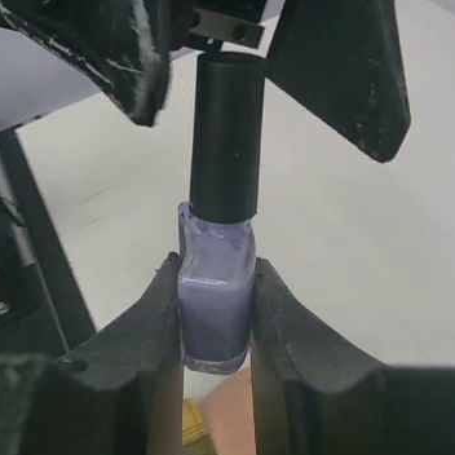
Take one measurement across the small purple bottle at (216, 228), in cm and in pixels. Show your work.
Real size ≈ 7.3 cm
Edges: (210, 373), (225, 54)
Size in the image = √((225 - 210)² + (373 - 54)²) = 319 px
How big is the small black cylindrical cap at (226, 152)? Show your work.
Real size ≈ 3.7 cm
Edges: (222, 223), (232, 52)
Size in the image = √((232 - 222)² + (223 - 52)²) = 171 px
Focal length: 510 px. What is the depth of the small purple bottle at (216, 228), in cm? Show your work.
Depth = focal length · real size / size in the image = 510 · 7.3 / 319 = 11.7 cm
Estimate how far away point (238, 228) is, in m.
0.116
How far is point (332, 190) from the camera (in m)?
0.620
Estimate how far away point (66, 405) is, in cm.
4.1
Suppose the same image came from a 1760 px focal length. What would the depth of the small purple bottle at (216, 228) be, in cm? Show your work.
Depth = focal length · real size / size in the image = 1760 · 7.3 / 319 = 40.3 cm
